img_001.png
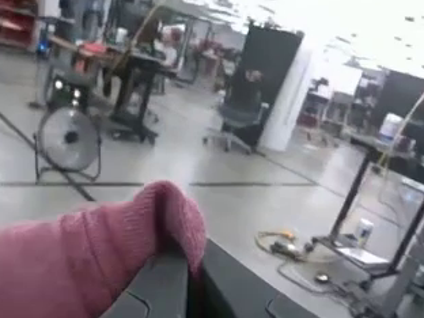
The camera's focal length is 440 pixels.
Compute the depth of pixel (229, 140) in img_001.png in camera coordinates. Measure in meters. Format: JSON {"estimate_m": 5.85}
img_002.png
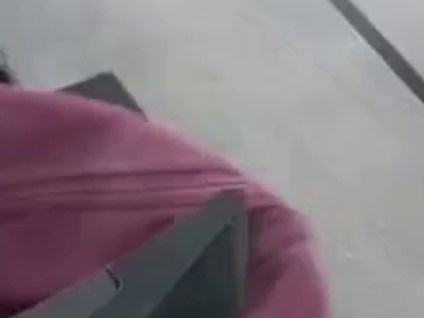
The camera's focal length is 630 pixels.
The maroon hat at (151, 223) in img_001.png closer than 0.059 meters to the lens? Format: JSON {"estimate": false}
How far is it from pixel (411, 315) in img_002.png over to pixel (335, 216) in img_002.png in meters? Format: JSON {"estimate_m": 0.28}
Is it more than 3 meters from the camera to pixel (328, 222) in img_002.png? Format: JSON {"estimate": false}
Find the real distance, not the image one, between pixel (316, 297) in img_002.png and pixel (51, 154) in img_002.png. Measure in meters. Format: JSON {"estimate_m": 0.09}
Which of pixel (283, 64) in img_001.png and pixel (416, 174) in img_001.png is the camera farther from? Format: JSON {"estimate": "pixel (283, 64) in img_001.png"}
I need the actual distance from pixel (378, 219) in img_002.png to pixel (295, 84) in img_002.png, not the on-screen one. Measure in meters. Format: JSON {"estimate_m": 0.44}
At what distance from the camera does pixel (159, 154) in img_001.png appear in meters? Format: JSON {"estimate_m": 4.78}
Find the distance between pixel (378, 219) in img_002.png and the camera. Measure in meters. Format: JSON {"estimate_m": 1.50}
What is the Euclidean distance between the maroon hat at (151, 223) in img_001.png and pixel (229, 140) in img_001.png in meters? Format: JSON {"estimate_m": 5.76}
